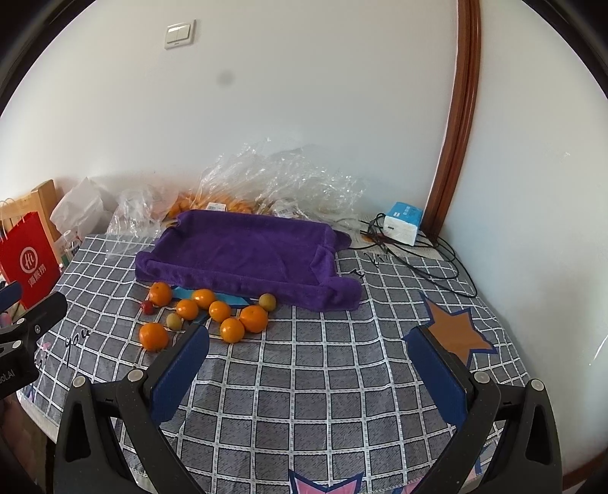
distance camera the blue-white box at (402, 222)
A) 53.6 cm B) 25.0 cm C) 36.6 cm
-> A
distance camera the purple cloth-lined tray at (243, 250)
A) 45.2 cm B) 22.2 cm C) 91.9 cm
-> A
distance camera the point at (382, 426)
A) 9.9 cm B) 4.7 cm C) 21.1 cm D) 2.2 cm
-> C
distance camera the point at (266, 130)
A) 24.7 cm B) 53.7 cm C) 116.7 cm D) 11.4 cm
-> B
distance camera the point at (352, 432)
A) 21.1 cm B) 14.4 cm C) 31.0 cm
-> A
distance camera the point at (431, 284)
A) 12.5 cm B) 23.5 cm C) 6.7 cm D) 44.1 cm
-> D
